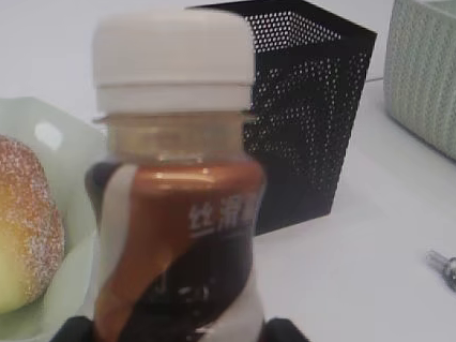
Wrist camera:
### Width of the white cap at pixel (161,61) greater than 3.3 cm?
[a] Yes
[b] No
[b] No

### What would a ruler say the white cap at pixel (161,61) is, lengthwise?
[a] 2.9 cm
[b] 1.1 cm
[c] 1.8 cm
[a] 2.9 cm

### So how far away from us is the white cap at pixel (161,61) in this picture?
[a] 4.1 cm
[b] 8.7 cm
[b] 8.7 cm

